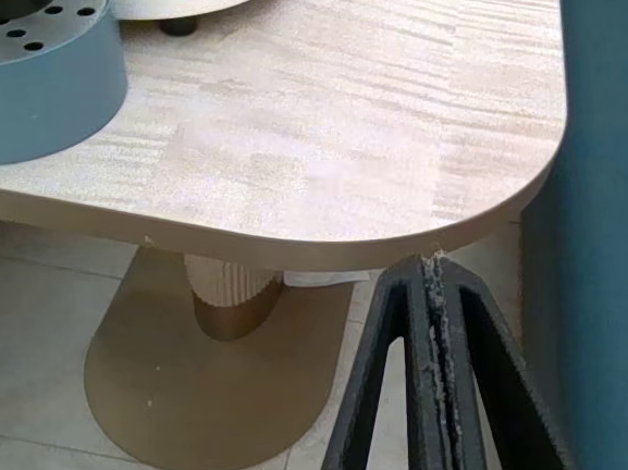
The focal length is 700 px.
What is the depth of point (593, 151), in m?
0.848
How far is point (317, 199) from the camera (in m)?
0.316
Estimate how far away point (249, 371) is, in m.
1.129
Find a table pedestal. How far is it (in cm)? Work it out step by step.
Location: (202, 403)
Opposite edges: (90, 347), (329, 389)
Apparent span = √((329 − 90)² + (389 − 347)²) = 243 px
Physical span ≈ 39.3 cm
Depth = focal length × physical span / apparent span = 700 × 39.3 / 243 = 113.2 cm
